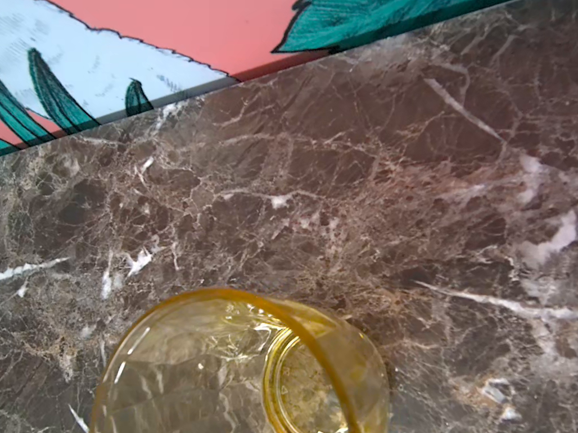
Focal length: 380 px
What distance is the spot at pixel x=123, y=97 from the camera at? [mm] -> 258 millimetres
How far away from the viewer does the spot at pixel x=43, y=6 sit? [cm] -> 19.7 centimetres
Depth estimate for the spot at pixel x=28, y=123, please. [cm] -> 28.7 centimetres
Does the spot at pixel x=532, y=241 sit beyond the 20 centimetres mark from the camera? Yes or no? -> no
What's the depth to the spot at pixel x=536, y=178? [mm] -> 148 millimetres
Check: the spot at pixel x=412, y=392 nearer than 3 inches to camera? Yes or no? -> no
